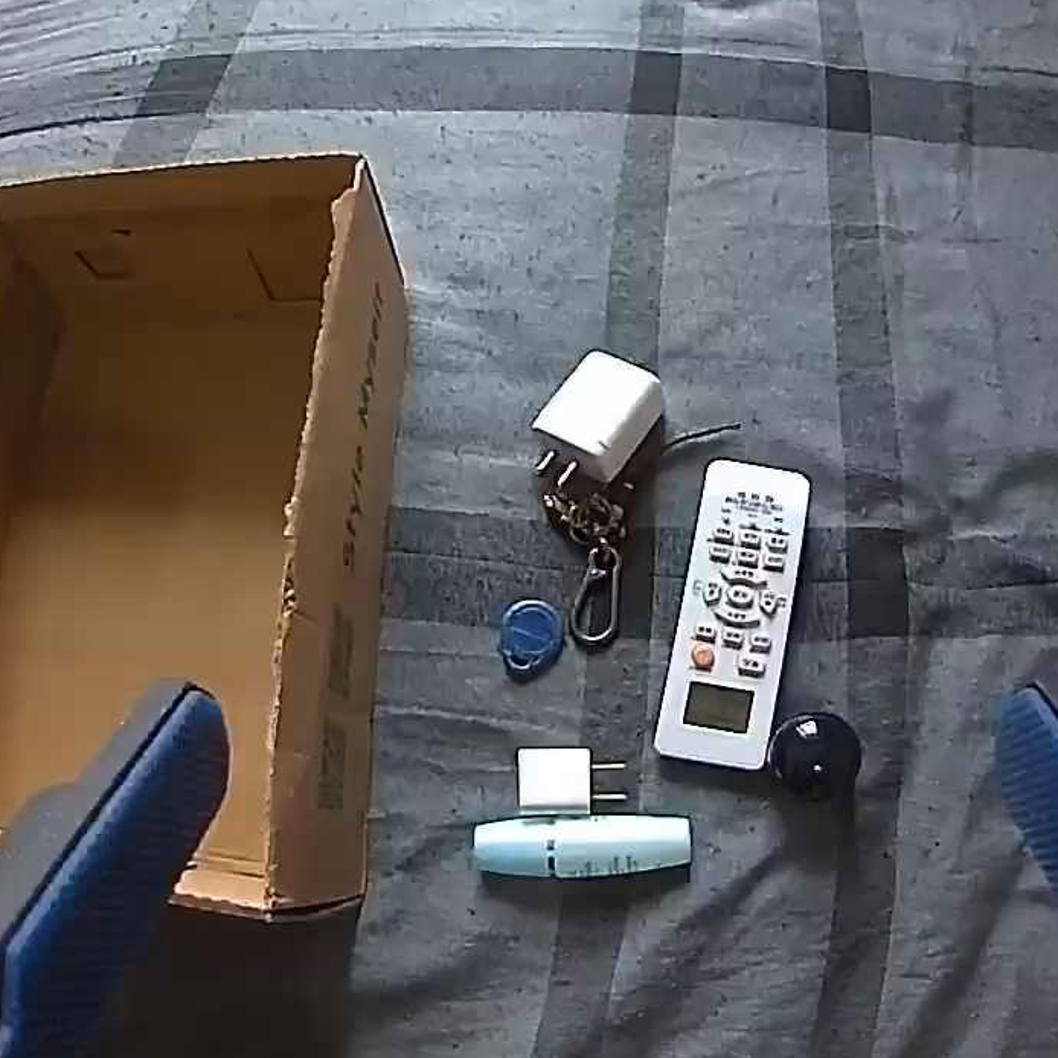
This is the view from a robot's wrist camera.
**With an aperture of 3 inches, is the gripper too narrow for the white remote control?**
No

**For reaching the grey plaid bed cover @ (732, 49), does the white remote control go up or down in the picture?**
up

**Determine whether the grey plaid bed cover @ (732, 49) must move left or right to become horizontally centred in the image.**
left

